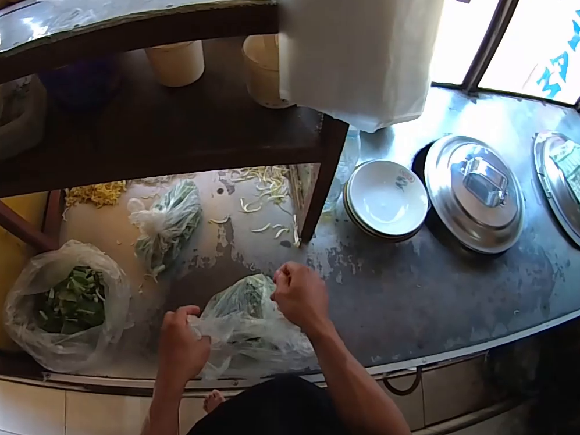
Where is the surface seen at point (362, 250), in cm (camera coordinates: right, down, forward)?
(14.6, 6.4, 70.9)

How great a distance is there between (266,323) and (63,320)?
1.191ft

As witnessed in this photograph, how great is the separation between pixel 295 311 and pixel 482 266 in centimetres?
48.9

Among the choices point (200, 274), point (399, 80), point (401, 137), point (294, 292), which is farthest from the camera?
point (401, 137)

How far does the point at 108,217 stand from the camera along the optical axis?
692mm

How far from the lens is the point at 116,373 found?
568 mm

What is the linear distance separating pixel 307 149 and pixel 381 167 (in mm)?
325

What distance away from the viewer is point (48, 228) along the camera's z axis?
63.0 cm

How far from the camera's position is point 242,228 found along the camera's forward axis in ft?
2.29

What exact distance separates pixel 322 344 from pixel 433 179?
464mm

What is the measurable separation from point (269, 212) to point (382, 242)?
24.0 cm

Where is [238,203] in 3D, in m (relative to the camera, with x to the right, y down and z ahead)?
(-0.103, -0.028, 0.718)

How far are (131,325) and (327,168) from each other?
1.464 ft

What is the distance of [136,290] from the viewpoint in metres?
0.62

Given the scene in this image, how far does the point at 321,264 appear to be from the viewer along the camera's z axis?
2.248ft

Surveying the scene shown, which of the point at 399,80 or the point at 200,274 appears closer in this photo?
the point at 399,80

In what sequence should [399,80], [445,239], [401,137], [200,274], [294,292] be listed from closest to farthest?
[399,80] → [294,292] → [200,274] → [445,239] → [401,137]

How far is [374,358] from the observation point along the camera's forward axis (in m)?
0.61

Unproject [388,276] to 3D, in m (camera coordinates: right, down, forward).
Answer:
(0.198, 0.112, 0.685)

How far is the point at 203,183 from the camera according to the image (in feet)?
2.39

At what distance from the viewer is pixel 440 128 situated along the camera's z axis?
90.8 centimetres

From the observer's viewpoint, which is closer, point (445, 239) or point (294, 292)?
point (294, 292)

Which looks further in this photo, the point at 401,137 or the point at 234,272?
the point at 401,137
